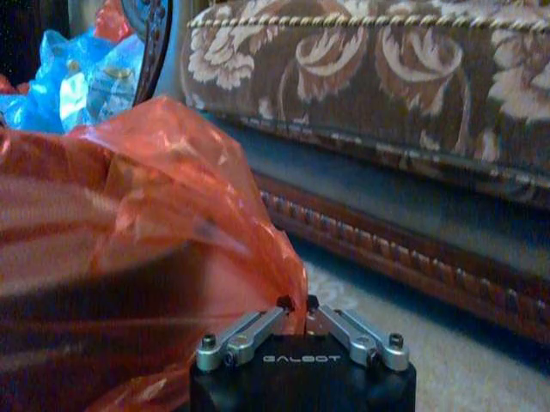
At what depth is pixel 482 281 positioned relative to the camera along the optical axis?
51.5 cm

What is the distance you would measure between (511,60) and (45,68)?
1.324 m

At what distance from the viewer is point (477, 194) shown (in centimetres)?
50.2

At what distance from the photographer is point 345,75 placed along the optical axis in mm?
508

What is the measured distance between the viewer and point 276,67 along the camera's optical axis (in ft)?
1.866

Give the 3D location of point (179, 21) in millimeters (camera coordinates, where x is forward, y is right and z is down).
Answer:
(760, -270, -391)

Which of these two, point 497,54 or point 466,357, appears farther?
point 466,357

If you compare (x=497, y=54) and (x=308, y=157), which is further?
(x=308, y=157)

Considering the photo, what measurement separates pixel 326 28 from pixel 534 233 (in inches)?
18.00

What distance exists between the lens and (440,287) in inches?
21.35

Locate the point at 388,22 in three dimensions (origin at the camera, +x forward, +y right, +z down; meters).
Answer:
(0.478, 0.192, -0.245)

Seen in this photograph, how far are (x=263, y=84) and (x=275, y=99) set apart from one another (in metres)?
0.038

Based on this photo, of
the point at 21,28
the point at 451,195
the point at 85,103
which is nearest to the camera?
the point at 451,195

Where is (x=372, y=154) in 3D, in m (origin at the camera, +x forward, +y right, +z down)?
(0.515, 0.175, -0.079)

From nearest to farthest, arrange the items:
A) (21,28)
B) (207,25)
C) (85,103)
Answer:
(207,25) < (85,103) < (21,28)

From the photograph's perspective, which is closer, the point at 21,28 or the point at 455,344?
the point at 455,344

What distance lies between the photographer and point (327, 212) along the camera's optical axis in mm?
641

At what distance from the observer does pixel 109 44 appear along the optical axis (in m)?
1.173

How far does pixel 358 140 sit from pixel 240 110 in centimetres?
26.7

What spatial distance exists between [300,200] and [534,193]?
41.7 centimetres

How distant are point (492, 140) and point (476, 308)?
0.810 feet

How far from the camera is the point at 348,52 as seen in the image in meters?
0.507

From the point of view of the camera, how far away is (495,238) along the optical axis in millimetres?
506
